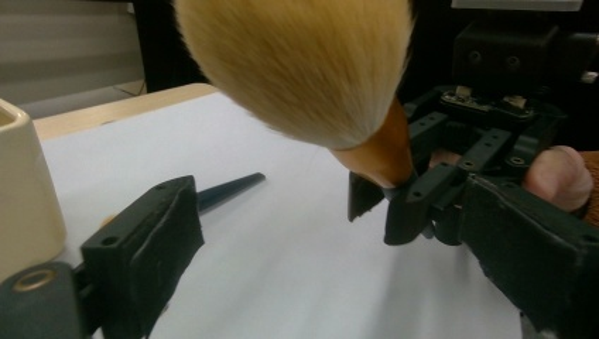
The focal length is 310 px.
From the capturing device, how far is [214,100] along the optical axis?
20.77 inches

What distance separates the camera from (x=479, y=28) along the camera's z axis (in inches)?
6.79

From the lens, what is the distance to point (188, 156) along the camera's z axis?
370 mm

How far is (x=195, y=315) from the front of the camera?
0.208m

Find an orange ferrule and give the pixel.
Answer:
(382, 150)

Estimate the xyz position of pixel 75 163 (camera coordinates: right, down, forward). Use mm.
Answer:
(-236, -7, 320)

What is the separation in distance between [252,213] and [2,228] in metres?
0.179

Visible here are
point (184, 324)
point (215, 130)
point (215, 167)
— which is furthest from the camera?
point (215, 130)

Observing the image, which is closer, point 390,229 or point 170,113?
point 390,229

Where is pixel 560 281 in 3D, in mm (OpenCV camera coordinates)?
(53, 23, 62)

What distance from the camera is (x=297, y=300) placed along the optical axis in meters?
0.232

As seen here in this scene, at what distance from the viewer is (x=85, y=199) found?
278mm

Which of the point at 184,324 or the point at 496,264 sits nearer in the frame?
the point at 496,264

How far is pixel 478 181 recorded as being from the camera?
86mm

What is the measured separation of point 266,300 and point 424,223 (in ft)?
0.482

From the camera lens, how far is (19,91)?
3.951ft

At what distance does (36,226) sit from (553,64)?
0.324 metres
